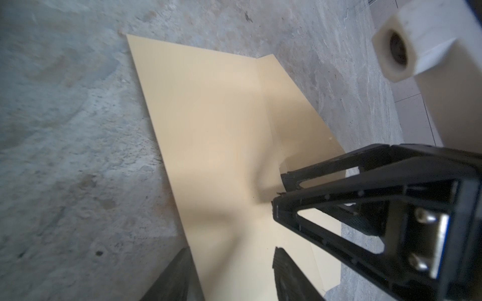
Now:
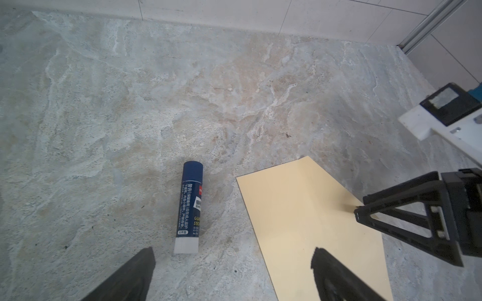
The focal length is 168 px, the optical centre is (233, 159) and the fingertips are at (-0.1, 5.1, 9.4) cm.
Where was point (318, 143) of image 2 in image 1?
[286, 51]
